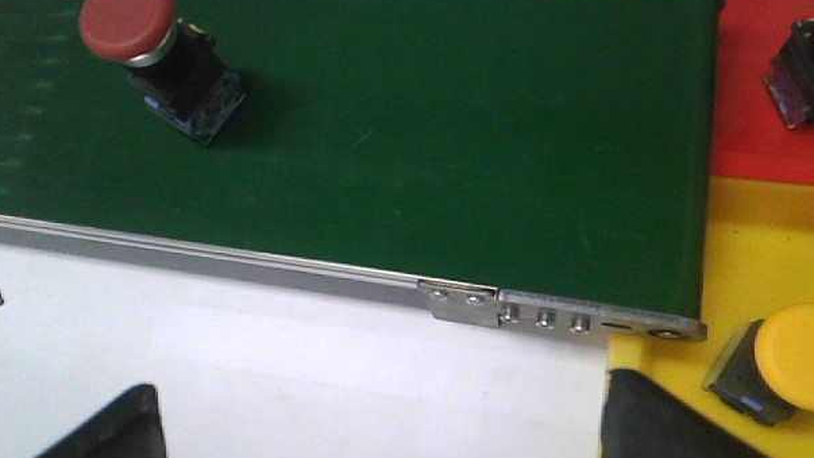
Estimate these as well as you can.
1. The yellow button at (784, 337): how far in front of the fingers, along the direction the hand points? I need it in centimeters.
The yellow button at (784, 337) is 11.8 cm ahead.
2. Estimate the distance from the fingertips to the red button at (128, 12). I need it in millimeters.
approx 209 mm
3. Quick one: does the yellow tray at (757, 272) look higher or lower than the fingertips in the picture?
In the picture, the yellow tray at (757, 272) appears higher than the fingertips.
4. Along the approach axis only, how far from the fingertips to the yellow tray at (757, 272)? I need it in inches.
7.9 in more.
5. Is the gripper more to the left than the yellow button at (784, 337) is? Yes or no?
yes
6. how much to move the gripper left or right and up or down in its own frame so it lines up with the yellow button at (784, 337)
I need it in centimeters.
It's 14.3 cm to the right and 4.4 cm down in the gripper's frame.
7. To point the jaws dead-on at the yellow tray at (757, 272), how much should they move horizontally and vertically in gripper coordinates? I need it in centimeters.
To center the yellow tray at (757, 272) on the tool axis, the gripper moves 17.8 cm to the right and 5.3 cm down.
